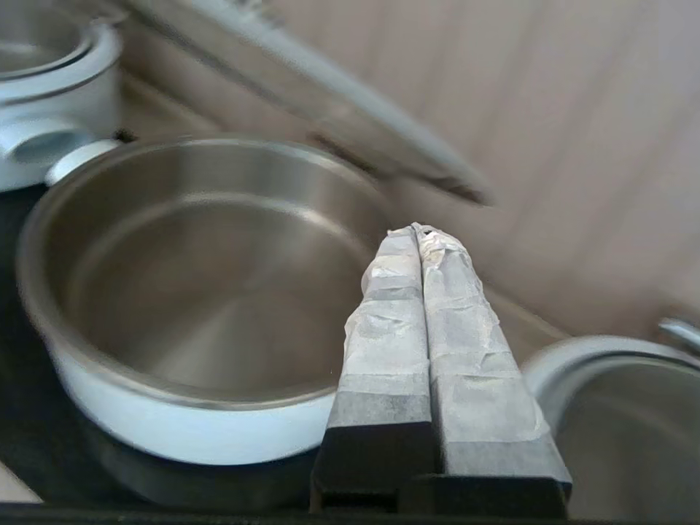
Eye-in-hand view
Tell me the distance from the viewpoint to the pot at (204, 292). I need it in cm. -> 47.9cm
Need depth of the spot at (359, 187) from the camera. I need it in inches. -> 20.3in
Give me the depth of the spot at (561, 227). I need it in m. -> 0.472m
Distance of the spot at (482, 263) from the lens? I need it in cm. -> 55.3cm
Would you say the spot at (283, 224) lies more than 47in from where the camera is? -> No
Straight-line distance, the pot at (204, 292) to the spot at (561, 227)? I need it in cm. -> 36.9cm
